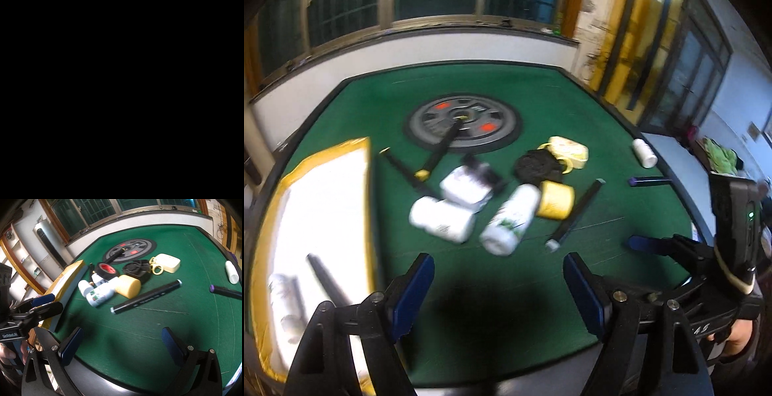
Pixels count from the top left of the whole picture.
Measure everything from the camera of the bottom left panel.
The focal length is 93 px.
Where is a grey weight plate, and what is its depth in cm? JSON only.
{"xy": [130, 250], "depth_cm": 30.9}
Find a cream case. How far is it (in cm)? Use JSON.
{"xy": [168, 262], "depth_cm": 18.0}
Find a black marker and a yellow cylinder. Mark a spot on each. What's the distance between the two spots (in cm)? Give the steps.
Black marker: pixel (145, 297), depth ≈ 15.9 cm
Yellow cylinder: pixel (128, 286), depth ≈ 15.7 cm
Offset in the image plane ≈ 3.4 cm
Depth offset = 15.9 - 15.7 = 0.2 cm
Distance = √(offset in the image plane² + depth offset²) = √(3.4² + 0.2²) = 3.4 cm
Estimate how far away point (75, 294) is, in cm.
27.1
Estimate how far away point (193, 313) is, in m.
0.120
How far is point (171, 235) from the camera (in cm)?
30.6
